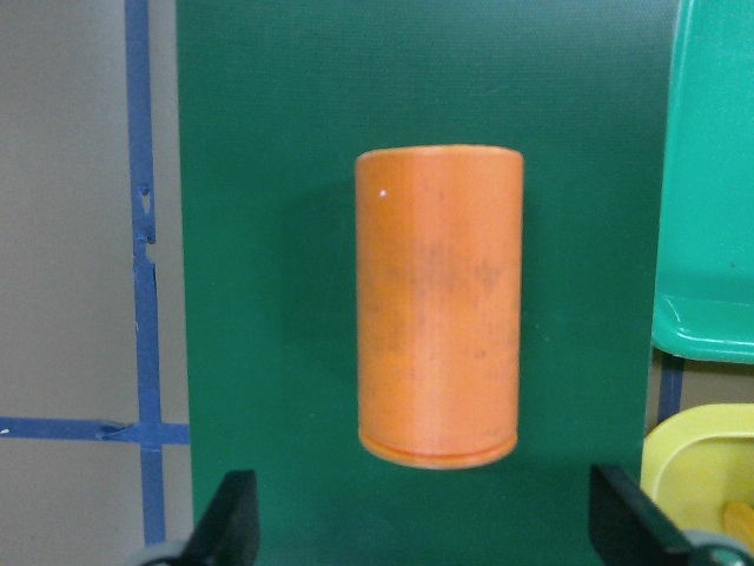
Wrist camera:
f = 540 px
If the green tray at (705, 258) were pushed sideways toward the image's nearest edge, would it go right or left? Right.
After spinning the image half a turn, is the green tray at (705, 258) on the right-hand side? No.
